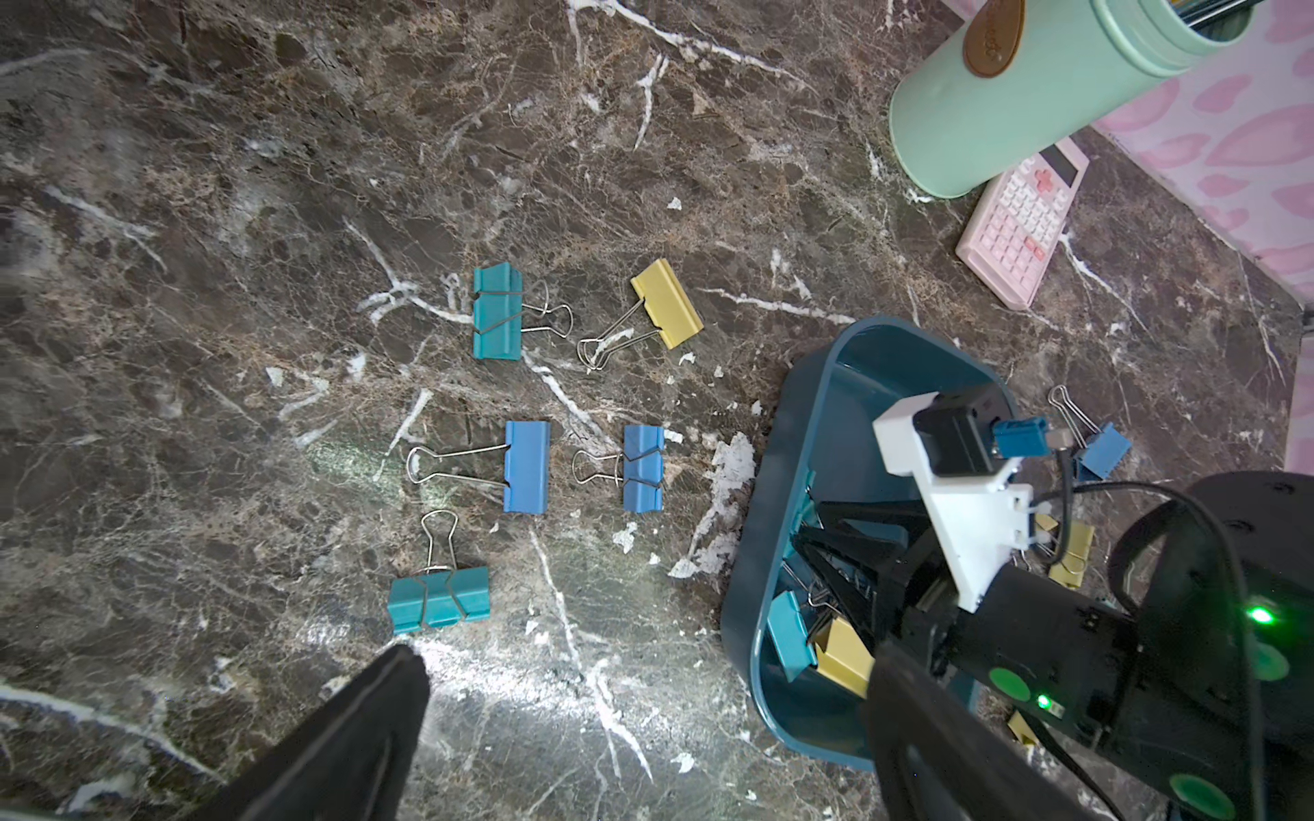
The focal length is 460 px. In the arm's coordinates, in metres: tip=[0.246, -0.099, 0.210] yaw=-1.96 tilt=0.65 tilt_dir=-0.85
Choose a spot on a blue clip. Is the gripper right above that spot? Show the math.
Blue clip: at (522, 486)
Where the gripper would land: (540, 532)
Offset right in the picture: about -0.012 m
Offset up in the picture: about 0.027 m
Picture right, in the arm's axes = (cos(yaw), sin(yaw)) = (cos(-1.96), sin(-1.96)) = (-0.379, -0.925)
Picture up, in the arm's axes = (-sin(yaw), cos(yaw)) = (0.925, -0.379)
Move = offset right * picture right + offset up * picture up = -0.012 * (-0.379, -0.925) + 0.027 * (0.925, -0.379) = (0.030, 0.001) m
New position = tip + move = (0.246, -0.099) + (0.030, 0.001) = (0.276, -0.098) m
Length of the move = sqrt(0.030^2 + 0.001^2) = 0.030 m
Lined up (within 0.02 m)? 0.030 >= 0.02, so no
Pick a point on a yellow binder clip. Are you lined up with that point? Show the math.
Yellow binder clip: at (673, 315)
Where the gripper would land: (540, 532)
Offset right in the picture: about 0.079 m
Offset up in the picture: about 0.129 m
Picture right, in the arm's axes = (cos(yaw), sin(yaw)) = (cos(-1.96), sin(-1.96)) = (-0.379, -0.925)
Picture up, in the arm's axes = (-sin(yaw), cos(yaw)) = (0.925, -0.379)
Move = offset right * picture right + offset up * picture up = 0.079 * (-0.379, -0.925) + 0.129 * (0.925, -0.379) = (0.089, -0.122) m
New position = tip + move = (0.246, -0.099) + (0.089, -0.122) = (0.335, -0.221) m
Length of the move = sqrt(0.089^2 + (-0.122)^2) = 0.151 m
Lined up (within 0.02 m)? 0.151 >= 0.02, so no
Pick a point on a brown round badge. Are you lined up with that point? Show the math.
Brown round badge: at (992, 38)
Where the gripper would land: (540, 532)
Offset right in the picture: about 0.272 m
Offset up in the picture: about 0.294 m
Picture right, in the arm's axes = (cos(yaw), sin(yaw)) = (cos(-1.96), sin(-1.96)) = (-0.379, -0.925)
Picture up, in the arm's axes = (-sin(yaw), cos(yaw)) = (0.925, -0.379)
Move = offset right * picture right + offset up * picture up = 0.272 * (-0.379, -0.925) + 0.294 * (0.925, -0.379) = (0.169, -0.363) m
New position = tip + move = (0.246, -0.099) + (0.169, -0.363) = (0.415, -0.462) m
Length of the move = sqrt(0.169^2 + (-0.363)^2) = 0.400 m
Lined up (within 0.02 m)? 0.400 >= 0.02, so no
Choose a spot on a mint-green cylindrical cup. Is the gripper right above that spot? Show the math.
Mint-green cylindrical cup: at (1097, 49)
Where the gripper would land: (540, 532)
Offset right in the picture: about 0.289 m
Offset up in the picture: about 0.255 m
Picture right, in the arm's axes = (cos(yaw), sin(yaw)) = (cos(-1.96), sin(-1.96)) = (-0.379, -0.925)
Picture up, in the arm's axes = (-sin(yaw), cos(yaw)) = (0.925, -0.379)
Move = offset right * picture right + offset up * picture up = 0.289 * (-0.379, -0.925) + 0.255 * (0.925, -0.379) = (0.126, -0.364) m
New position = tip + move = (0.246, -0.099) + (0.126, -0.364) = (0.372, -0.463) m
Length of the move = sqrt(0.126^2 + (-0.364)^2) = 0.385 m
Lined up (within 0.02 m)? 0.385 >= 0.02, so no
